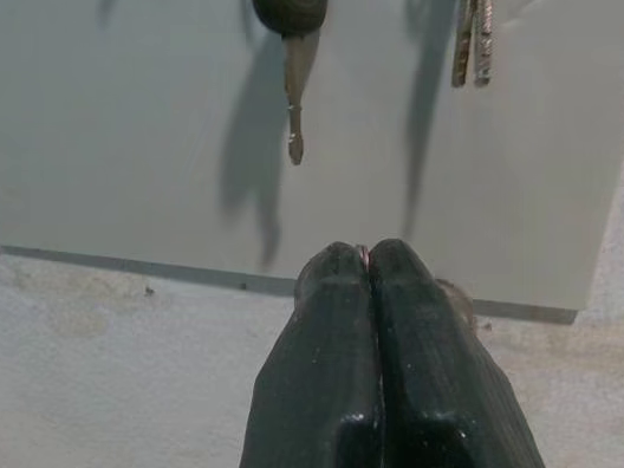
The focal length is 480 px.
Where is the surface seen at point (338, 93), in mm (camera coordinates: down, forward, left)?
(-50, 173, -10)

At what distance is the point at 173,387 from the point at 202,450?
0.146 ft

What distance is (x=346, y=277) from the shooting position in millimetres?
80

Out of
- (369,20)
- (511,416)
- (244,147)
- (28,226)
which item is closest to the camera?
(511,416)

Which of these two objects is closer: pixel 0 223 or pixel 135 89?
pixel 135 89

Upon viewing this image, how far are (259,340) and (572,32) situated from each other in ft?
0.579

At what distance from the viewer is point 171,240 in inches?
8.57

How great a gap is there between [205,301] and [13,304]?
0.375 ft

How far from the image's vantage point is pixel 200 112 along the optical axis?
18.9cm

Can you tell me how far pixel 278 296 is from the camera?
8.51 inches

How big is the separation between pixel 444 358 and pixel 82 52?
191 millimetres

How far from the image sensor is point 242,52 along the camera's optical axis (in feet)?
0.576

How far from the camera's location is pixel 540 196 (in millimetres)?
172

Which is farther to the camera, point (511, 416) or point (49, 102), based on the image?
point (49, 102)

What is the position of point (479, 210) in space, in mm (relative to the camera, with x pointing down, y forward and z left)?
(-8, 178, -62)

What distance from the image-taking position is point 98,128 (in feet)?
0.668

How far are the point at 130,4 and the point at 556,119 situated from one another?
15.8cm

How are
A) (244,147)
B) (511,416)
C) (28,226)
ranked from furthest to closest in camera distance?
(28,226)
(244,147)
(511,416)

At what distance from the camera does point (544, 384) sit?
20.5 centimetres

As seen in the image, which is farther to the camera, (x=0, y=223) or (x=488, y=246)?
(x=0, y=223)

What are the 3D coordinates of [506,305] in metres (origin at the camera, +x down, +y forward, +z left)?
(0.029, 0.193, -0.079)

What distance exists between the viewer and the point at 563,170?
16.7cm

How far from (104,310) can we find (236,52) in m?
0.148
